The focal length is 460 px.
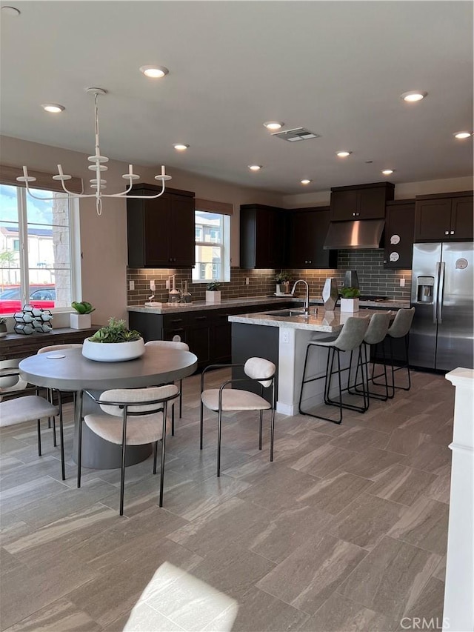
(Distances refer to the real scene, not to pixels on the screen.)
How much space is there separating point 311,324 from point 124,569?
105 inches

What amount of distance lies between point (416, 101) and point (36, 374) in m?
3.35

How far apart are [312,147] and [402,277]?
3232 mm

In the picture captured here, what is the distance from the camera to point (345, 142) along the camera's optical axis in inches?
188

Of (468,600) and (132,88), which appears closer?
(468,600)

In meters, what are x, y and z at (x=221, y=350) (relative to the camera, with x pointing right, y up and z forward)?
(-0.21, -0.48, 6.53)

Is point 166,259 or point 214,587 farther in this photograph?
point 166,259

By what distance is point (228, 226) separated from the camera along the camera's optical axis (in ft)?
24.6

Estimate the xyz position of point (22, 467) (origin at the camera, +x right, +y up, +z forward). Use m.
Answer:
(-1.55, -1.09, 3.34)

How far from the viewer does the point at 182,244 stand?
6.26 metres

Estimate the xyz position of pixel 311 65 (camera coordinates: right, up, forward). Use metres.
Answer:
(0.47, 1.59, 2.95)

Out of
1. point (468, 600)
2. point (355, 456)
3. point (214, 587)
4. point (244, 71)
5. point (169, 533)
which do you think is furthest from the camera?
point (355, 456)

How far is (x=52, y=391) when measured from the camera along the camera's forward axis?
383cm

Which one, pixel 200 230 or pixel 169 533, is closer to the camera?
pixel 169 533

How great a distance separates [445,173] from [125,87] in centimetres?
469

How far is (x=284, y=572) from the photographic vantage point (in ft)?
7.30

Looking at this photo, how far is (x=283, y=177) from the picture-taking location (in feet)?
22.1

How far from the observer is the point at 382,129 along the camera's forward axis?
429 cm

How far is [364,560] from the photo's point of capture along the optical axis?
7.61ft

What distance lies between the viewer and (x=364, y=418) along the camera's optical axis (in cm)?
452

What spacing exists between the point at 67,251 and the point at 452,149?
14.5 ft

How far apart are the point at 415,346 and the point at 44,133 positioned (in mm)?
5273

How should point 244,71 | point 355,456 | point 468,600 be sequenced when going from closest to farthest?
point 468,600
point 244,71
point 355,456
